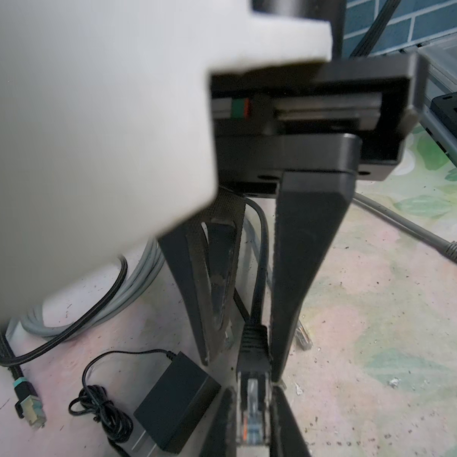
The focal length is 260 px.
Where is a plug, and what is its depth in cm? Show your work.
Position in the image: (29, 406)
Edge pixels: (20, 377), (35, 428)
Span in pixels = sqrt((35 - 20)^2 + (428 - 377)^2) = 53 px
Physical span ≈ 4.4 cm
Depth = focal length * physical span / span in pixels = 260 * 4.4 / 53 = 21.6 cm
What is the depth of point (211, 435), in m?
0.071
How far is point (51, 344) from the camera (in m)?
0.226
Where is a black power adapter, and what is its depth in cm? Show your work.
Position in the image: (173, 406)
Edge pixels: (152, 387), (199, 420)
Span in pixels = sqrt((199 - 152)^2 + (420 - 387)^2) = 57 px
Physical span ≈ 4.0 cm
Depth = focal length * physical span / span in pixels = 260 * 4.0 / 57 = 18.2 cm
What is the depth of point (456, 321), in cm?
18.4
